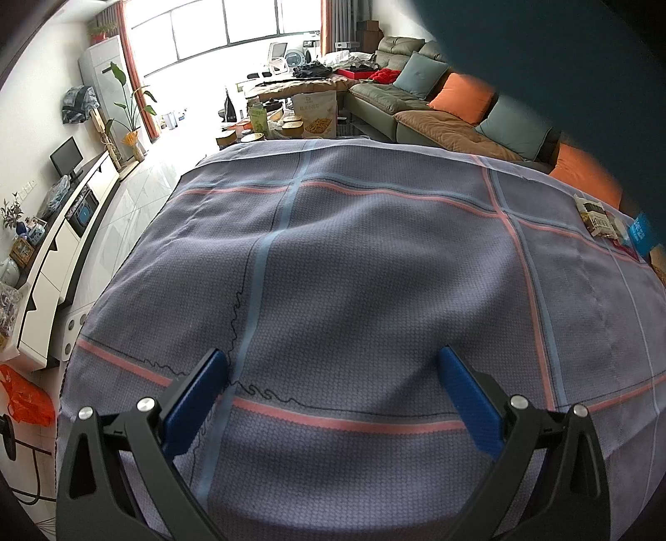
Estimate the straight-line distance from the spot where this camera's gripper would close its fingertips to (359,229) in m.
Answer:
0.065

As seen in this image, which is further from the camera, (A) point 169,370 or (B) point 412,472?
(A) point 169,370

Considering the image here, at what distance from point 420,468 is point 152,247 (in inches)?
8.12

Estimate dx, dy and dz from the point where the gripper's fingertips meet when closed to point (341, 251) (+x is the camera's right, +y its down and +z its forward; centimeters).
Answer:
(0.4, -4.8, 0.4)

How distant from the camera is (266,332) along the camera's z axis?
0.114m

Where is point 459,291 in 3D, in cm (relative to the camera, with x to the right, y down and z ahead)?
(6.6, 0.8, 12.5)

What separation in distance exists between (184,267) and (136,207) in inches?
82.76

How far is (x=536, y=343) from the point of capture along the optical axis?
108 mm

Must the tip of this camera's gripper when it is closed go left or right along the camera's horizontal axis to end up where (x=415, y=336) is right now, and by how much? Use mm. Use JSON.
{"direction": "right", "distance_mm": 37}

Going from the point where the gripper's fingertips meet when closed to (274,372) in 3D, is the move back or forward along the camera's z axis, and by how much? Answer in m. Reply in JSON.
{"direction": "back", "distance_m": 0.027}

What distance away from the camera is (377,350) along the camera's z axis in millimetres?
109

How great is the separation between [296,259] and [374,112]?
6.039 ft

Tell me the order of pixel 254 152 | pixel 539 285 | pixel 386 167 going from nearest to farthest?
pixel 539 285, pixel 386 167, pixel 254 152

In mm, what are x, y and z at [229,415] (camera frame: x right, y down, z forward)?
(-44, 58, 90)

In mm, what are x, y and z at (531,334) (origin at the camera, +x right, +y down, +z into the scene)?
(111, 33, 111)

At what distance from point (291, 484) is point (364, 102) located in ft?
6.823

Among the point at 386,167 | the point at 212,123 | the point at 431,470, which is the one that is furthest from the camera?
the point at 212,123

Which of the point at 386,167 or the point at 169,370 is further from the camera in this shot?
the point at 386,167

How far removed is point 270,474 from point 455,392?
0.258ft

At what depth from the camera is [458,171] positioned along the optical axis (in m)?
0.192

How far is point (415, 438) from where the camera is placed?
0.086 m

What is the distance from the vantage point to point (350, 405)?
0.095 metres

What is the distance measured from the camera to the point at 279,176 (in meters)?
0.188

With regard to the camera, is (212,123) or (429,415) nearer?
(429,415)

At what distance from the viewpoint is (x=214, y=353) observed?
3.84 inches

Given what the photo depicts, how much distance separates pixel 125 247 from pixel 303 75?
7.202 ft

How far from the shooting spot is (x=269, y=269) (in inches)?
5.09
